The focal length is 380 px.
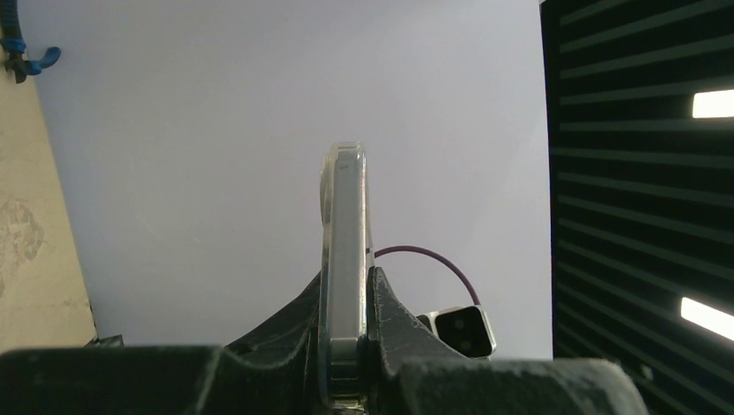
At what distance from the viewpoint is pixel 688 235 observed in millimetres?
1865

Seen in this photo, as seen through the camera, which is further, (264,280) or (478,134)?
(478,134)

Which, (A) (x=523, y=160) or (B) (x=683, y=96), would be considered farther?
(B) (x=683, y=96)

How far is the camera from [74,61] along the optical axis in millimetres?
636

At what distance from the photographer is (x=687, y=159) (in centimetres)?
179.5

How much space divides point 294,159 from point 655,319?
2391 mm

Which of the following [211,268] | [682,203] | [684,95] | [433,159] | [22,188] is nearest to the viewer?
[22,188]

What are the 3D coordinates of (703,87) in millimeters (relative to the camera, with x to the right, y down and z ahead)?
(1519, -540, 1666)

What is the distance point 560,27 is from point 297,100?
7.326 ft

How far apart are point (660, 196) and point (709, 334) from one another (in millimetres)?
732

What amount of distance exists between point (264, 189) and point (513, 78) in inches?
22.51

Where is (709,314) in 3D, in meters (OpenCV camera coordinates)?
(1.716, 0.534, 1.842)

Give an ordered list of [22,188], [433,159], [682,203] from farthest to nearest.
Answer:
[682,203] > [433,159] > [22,188]

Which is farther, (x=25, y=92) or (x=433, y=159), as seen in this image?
(x=433, y=159)

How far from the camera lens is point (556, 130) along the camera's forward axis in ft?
8.095

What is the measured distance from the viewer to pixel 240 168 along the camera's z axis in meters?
0.716

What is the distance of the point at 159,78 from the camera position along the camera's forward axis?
2.188ft

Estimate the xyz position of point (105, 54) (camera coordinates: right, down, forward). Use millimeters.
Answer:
(-445, -260, 644)

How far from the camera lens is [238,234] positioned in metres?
0.730

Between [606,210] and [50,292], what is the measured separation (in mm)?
2565

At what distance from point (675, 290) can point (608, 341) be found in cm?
63.6

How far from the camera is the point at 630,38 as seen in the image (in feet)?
6.240

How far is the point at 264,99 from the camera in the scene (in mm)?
709
